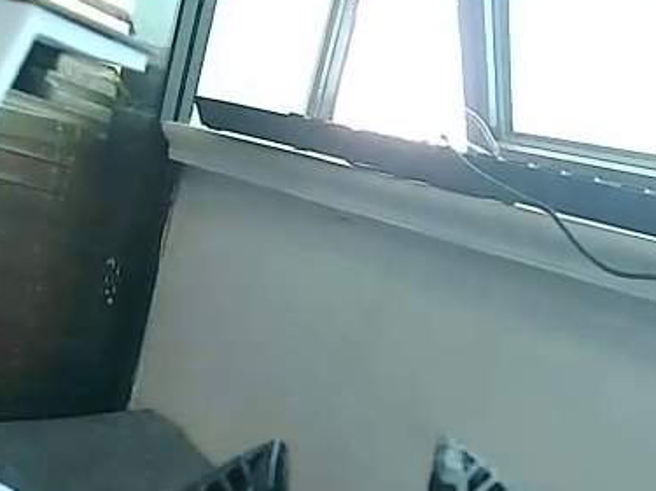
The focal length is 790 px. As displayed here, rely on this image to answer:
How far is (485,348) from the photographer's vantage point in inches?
19.46

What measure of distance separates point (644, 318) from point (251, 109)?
326 mm

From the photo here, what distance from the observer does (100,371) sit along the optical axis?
0.76 meters

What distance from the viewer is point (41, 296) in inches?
28.00

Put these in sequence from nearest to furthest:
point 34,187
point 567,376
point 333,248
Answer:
point 567,376, point 333,248, point 34,187

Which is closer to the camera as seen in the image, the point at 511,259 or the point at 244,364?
the point at 511,259

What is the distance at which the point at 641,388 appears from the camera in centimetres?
42.9

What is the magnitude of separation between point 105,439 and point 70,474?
8.1cm

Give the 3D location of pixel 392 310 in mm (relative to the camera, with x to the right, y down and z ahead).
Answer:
(45, 45, 543)

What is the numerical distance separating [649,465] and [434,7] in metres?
0.60

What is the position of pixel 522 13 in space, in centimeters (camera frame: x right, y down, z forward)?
(21.4, -25.5, 89.0)

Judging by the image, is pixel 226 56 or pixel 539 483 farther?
pixel 226 56

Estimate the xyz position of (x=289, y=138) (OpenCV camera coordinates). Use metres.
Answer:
(-0.028, -0.077, 0.580)

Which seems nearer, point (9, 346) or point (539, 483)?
point (539, 483)

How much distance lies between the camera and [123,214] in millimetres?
735

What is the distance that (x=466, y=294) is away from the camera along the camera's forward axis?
0.51 meters

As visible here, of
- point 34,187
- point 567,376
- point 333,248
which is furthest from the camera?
point 34,187

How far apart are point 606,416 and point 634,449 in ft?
0.08

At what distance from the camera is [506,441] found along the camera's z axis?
0.48m

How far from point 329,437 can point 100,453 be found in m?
0.20

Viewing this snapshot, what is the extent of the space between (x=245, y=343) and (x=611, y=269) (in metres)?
0.32

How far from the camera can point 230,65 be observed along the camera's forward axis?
30.33 inches

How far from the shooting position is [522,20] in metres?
0.89
